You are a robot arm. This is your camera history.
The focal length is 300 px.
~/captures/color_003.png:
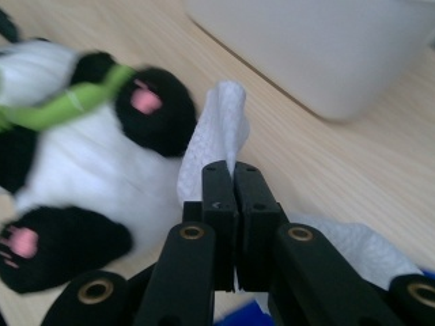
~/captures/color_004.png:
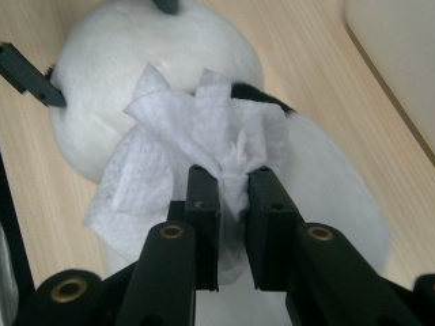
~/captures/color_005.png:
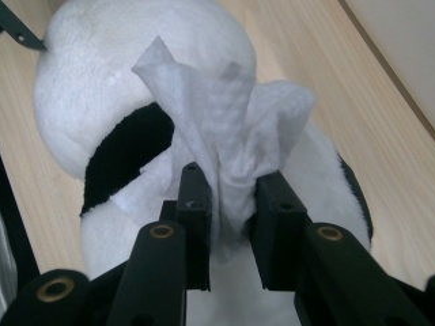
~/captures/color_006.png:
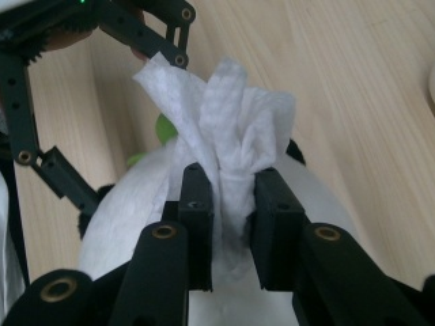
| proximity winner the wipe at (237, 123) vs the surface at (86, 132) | The wipe at (237, 123) |
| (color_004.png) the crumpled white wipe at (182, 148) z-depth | 97mm |
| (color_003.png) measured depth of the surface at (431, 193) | 275mm |
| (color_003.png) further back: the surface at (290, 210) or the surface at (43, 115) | The surface at (290, 210) |
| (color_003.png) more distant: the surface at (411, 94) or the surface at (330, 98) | The surface at (411, 94) |
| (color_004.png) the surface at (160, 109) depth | 97mm |
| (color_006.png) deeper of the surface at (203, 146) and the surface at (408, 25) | The surface at (408, 25) |
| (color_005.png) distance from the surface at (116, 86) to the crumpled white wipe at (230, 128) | 73mm |
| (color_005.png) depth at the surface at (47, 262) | 212mm |
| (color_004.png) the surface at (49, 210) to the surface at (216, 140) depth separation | 130mm |
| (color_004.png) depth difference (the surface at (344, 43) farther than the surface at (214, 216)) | 206mm |
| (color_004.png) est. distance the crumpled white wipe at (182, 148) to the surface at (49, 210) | 182mm |
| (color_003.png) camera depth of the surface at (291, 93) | 300mm |
